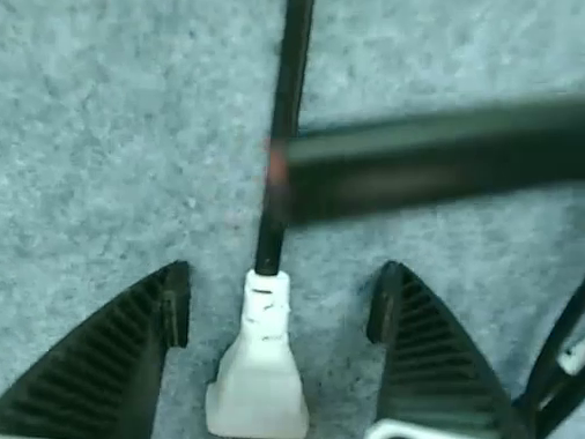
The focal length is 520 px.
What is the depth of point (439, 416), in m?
0.083
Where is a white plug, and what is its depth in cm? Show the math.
Position in the image: (254, 401)
Edges: (257, 274), (257, 438)
Span in pixels = 438 − 274 = 164 px
Actual span ≈ 4.3 cm
Depth = focal length × actual span ÷ span in pixels = 520 × 4.3 ÷ 164 = 13.6 cm
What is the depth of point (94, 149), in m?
0.124
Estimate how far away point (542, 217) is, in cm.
13.0
